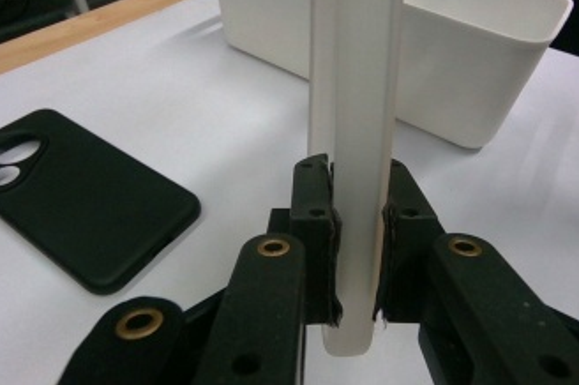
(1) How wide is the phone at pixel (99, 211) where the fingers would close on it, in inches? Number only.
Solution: 3
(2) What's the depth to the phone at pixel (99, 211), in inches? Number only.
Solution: 9
